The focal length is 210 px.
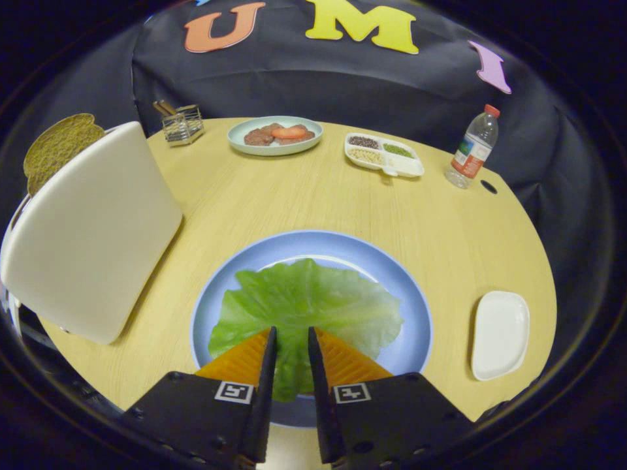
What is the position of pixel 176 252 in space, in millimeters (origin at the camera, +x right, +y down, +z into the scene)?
(-163, 24, 211)

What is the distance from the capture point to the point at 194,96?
20.39 inches

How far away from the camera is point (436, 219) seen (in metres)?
0.299

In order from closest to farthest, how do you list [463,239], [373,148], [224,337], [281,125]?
[224,337]
[463,239]
[373,148]
[281,125]

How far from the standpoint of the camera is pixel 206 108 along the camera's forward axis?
0.568 m

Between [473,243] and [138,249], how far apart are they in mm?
455

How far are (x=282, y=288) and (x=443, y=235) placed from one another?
25.3cm

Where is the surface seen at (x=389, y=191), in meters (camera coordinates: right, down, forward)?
(0.128, -0.084, 0.332)

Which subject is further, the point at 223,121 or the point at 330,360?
the point at 223,121

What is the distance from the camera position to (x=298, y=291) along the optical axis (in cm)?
17.4

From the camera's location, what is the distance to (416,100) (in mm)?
483

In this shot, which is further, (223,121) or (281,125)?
(223,121)

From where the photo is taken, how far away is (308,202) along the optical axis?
0.290 metres

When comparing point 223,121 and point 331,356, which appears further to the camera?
point 223,121

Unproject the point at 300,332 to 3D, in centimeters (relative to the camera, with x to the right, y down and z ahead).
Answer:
(-0.9, 8.7, 14.7)

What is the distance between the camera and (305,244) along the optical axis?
0.704 feet

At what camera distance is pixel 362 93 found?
1.666 feet

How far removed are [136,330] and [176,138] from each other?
47.0 centimetres

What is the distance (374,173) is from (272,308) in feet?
1.055

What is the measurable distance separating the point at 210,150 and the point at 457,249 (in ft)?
1.679

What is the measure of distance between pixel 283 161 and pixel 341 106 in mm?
416

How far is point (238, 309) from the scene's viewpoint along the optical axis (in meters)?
0.157

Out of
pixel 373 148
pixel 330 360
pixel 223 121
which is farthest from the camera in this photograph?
pixel 223 121
